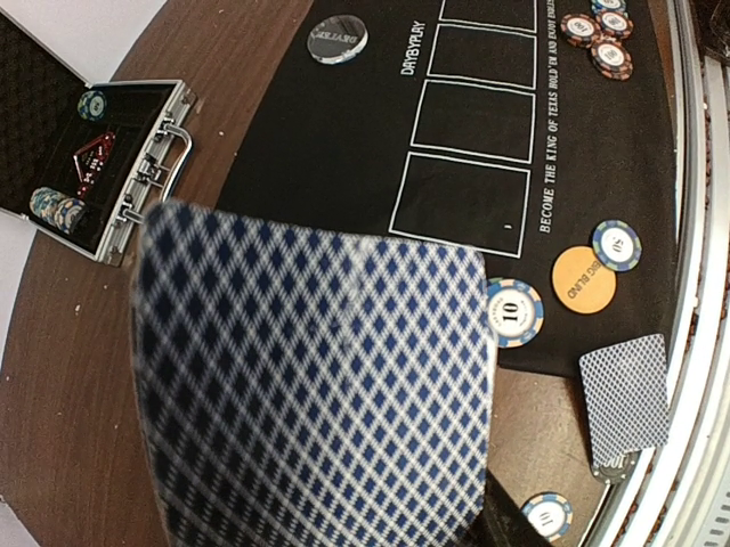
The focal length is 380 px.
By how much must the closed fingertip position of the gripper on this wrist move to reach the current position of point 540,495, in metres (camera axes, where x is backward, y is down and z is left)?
(-0.130, 0.095, -0.113)

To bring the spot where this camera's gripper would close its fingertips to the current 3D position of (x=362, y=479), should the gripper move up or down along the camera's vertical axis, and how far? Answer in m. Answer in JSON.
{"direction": "up", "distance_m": 0.022}

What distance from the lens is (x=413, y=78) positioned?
30.3 centimetres

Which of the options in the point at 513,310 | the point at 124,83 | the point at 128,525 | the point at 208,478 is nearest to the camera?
the point at 208,478

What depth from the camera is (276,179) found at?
304 millimetres

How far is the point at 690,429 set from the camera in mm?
207

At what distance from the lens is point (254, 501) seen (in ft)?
0.151

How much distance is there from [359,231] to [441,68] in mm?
169

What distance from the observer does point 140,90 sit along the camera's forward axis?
1.137 feet

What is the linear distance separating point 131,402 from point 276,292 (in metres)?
0.353

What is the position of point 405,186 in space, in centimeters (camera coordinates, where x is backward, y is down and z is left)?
(-28.3, -7.4, -2.2)

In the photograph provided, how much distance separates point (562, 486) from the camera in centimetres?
22.2

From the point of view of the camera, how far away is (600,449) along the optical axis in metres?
0.212

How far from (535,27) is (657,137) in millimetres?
156

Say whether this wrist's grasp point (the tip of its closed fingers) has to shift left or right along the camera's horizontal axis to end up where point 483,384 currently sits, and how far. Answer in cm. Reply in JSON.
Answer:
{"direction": "right", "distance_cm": 1.9}

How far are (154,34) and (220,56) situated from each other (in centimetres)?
18.7

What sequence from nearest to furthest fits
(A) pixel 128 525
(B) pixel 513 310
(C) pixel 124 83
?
(B) pixel 513 310
(A) pixel 128 525
(C) pixel 124 83

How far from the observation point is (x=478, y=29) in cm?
30.2

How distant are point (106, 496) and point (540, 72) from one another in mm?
590

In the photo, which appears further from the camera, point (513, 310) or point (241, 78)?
point (241, 78)

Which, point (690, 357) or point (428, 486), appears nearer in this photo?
point (428, 486)

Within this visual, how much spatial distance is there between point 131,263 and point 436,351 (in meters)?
0.372

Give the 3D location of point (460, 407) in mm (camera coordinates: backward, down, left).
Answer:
(-64, 21, -15)

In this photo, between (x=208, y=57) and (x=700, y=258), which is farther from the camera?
(x=208, y=57)

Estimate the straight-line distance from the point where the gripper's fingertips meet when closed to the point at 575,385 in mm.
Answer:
198

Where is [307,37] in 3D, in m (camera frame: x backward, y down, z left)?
(-0.341, -0.259, 0.072)

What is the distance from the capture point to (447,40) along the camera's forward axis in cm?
30.6
